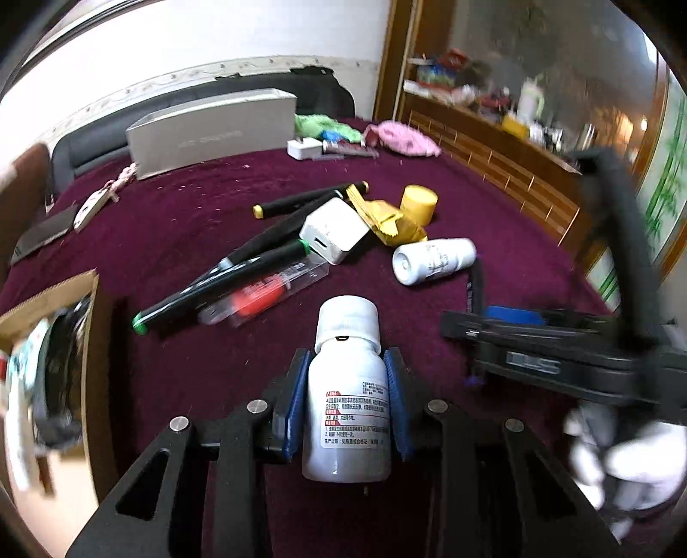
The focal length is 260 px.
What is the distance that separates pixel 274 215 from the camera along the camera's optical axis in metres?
0.260

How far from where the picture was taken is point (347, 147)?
403 millimetres

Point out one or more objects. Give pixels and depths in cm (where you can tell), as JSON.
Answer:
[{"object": "clear pen case", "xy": [266, 292]}, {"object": "white pill bottle", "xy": [348, 399], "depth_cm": 8.3}, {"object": "small white adapter", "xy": [305, 148], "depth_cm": 36.1}, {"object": "wooden cabinet", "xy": [494, 142], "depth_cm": 74.7}, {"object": "cardboard box", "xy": [52, 301]}, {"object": "white charger", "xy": [335, 230], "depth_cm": 21.1}]

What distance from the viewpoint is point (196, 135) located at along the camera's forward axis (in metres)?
0.307

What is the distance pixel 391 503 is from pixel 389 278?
0.557 feet

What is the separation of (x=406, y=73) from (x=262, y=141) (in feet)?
3.847

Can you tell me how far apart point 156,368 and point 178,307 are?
46 millimetres

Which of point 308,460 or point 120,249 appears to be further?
point 120,249

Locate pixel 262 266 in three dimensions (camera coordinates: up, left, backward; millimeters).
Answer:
(17, 59, -183)

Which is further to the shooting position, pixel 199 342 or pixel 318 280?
pixel 318 280

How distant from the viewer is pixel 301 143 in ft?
1.186

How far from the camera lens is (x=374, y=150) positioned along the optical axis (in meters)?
0.434

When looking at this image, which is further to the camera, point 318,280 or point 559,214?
point 559,214

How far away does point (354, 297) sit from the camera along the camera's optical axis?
4.78 inches

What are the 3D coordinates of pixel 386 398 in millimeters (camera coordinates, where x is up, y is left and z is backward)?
(-39, -15, -89)

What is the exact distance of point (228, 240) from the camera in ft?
0.757

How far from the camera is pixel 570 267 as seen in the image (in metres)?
0.281

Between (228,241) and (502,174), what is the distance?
0.962m
